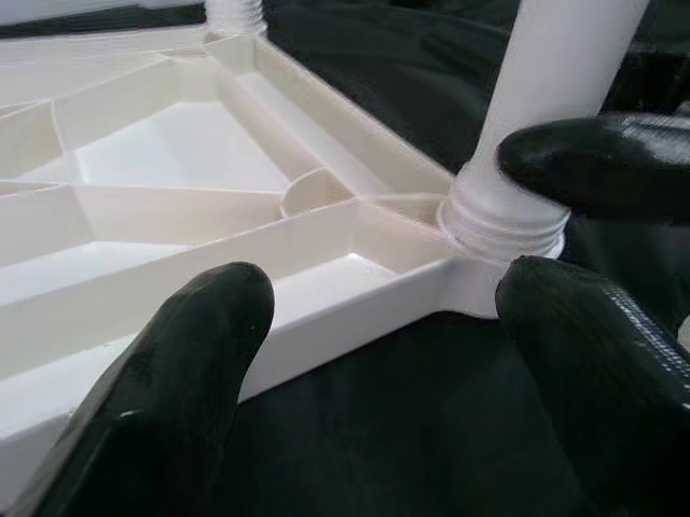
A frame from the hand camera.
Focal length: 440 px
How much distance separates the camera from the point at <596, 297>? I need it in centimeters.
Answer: 7.1 centimeters
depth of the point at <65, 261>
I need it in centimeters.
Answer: 17.5 centimeters
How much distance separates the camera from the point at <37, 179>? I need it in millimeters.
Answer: 217 millimeters
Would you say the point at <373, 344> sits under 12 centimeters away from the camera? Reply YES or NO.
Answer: NO
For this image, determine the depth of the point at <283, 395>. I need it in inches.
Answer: 5.7 inches
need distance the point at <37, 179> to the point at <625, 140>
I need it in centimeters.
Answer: 24.9 centimeters
